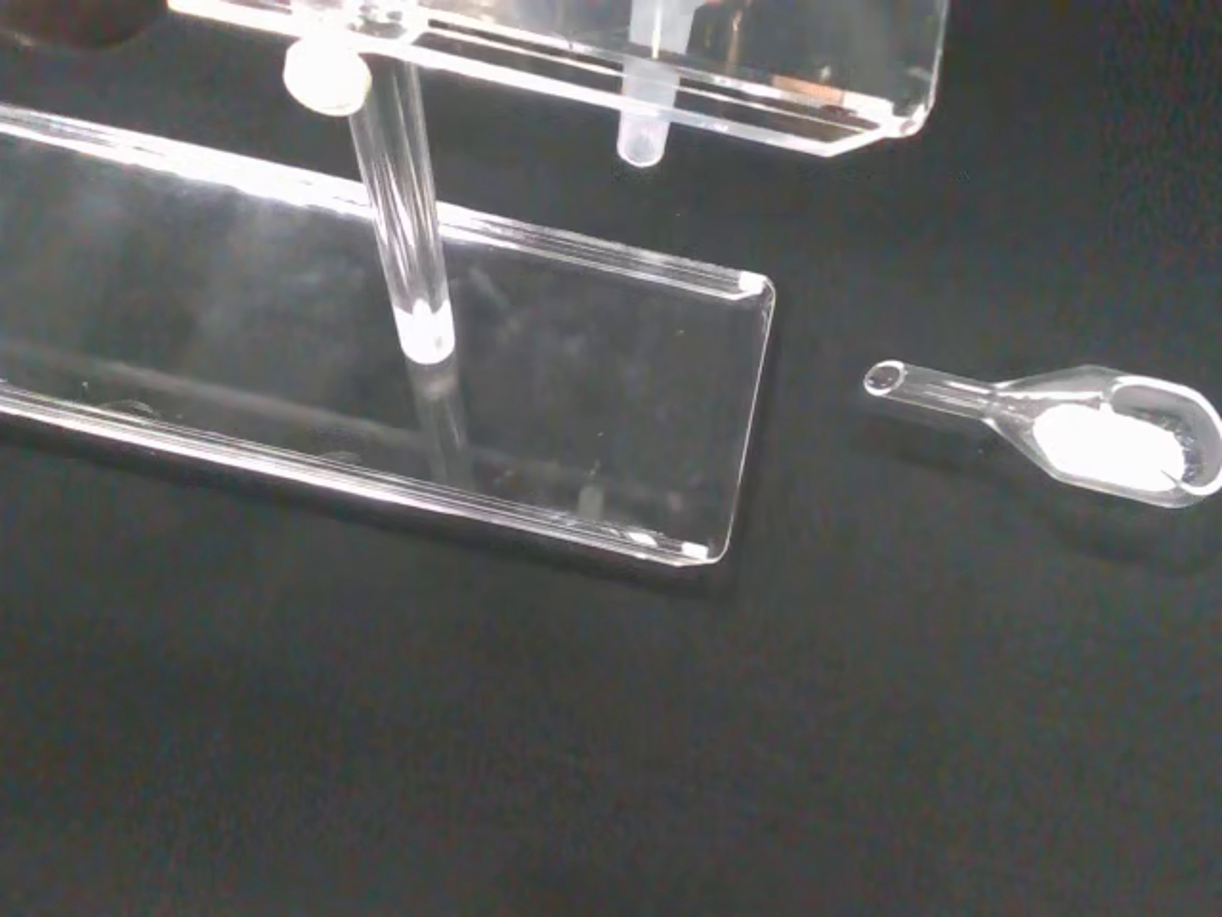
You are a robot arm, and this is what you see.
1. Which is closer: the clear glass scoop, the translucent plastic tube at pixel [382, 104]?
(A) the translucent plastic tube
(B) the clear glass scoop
A
